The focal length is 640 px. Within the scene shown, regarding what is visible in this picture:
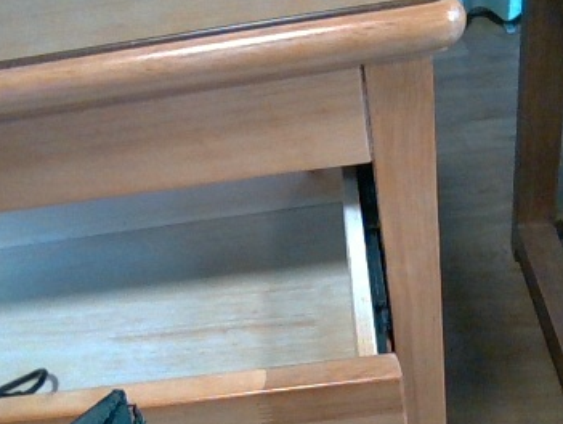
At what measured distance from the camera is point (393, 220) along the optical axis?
0.40 m

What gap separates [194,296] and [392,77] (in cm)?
22.5

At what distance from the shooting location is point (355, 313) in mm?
331

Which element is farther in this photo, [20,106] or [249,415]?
[20,106]

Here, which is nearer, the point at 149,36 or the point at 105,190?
the point at 149,36

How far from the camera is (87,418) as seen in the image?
0.09 meters

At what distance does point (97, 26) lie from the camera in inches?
14.59

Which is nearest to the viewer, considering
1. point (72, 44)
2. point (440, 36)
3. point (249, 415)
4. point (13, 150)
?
point (249, 415)

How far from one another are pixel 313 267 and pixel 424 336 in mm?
97

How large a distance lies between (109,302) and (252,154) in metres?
0.19

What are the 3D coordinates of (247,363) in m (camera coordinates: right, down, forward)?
(-0.022, 0.098, 0.410)

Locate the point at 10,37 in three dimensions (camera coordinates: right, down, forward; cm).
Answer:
(-15.2, -9.8, 38.0)

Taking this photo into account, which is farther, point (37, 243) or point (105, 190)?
point (37, 243)

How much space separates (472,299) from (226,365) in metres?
0.50

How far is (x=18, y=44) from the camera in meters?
0.37

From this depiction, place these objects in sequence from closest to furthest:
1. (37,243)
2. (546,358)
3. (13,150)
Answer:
(13,150), (37,243), (546,358)

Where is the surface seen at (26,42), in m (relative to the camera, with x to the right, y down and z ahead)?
(-0.138, -0.092, 0.366)

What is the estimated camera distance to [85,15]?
1.287 feet

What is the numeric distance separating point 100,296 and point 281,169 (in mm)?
203

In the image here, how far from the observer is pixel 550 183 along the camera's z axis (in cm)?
79.2

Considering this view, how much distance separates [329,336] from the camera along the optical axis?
41.4cm

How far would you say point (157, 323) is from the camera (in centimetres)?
46.1

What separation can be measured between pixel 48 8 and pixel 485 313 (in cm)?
60.7
